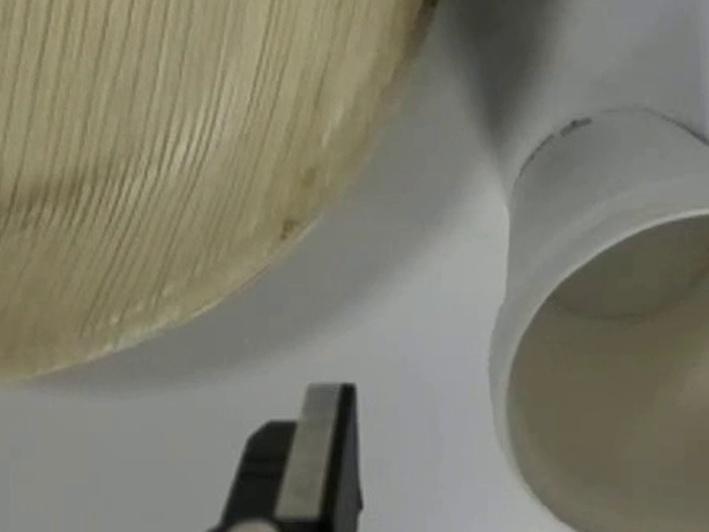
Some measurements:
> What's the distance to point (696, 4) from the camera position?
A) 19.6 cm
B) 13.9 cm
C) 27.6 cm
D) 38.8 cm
C
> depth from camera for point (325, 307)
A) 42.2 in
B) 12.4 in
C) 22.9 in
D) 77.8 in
B
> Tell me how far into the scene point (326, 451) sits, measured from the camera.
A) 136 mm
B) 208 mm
A
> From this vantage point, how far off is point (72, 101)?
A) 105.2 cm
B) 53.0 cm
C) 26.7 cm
C
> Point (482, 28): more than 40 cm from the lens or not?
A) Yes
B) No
B
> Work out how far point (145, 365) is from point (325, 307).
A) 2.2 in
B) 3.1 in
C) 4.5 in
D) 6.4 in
A
